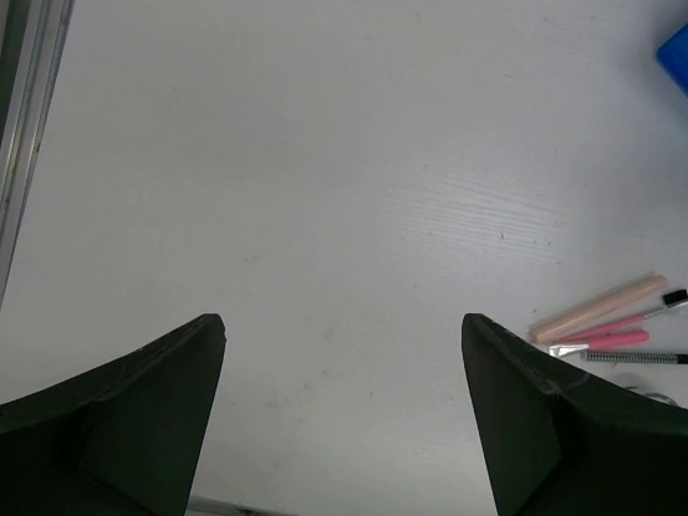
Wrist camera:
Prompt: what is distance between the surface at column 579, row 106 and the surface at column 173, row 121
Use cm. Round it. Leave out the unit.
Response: 37

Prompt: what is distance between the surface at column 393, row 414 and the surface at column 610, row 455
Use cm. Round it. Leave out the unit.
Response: 38

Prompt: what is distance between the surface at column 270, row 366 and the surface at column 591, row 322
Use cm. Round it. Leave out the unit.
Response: 29

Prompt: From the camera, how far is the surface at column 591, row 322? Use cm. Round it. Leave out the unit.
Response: 43

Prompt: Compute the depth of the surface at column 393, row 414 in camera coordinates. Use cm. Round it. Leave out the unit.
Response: 42

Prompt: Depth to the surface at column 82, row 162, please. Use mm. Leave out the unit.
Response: 436

